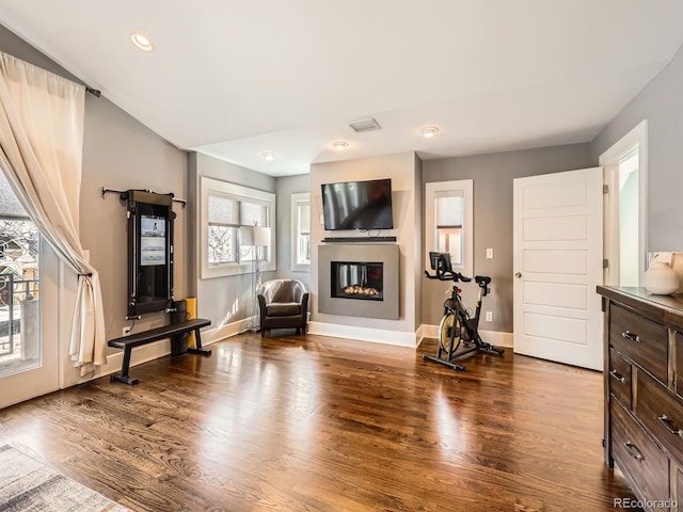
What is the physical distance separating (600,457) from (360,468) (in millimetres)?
1391

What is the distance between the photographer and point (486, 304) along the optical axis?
4.22 m

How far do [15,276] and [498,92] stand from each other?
408 centimetres

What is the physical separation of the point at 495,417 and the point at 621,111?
2.80m

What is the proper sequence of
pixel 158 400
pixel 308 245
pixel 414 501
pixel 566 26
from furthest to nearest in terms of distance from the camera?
1. pixel 308 245
2. pixel 158 400
3. pixel 566 26
4. pixel 414 501

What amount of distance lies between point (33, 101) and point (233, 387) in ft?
9.23

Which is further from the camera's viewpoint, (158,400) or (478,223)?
(478,223)

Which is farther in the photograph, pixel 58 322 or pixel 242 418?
pixel 58 322

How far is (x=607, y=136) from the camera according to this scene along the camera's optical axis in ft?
10.5

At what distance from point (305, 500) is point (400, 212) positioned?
10.8 ft

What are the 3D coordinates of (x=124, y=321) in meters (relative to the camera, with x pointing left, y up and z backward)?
(2.25, -0.68, -3.42)

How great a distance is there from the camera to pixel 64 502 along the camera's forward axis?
156 cm

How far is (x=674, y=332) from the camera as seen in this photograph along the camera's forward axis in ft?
3.90

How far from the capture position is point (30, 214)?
8.45 feet

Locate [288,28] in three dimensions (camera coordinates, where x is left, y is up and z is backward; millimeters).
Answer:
(359, 1549, -2244)

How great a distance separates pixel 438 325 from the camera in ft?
14.8

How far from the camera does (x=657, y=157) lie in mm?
2299

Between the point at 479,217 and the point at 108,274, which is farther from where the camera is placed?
the point at 479,217

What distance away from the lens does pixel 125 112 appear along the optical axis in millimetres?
3383

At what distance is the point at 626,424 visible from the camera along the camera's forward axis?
1.58 meters

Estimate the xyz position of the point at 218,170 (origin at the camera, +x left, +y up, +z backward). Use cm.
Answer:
(166, 116, -444)

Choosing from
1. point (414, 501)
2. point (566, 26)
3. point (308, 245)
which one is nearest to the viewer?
point (414, 501)

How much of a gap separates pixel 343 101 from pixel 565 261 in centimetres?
282
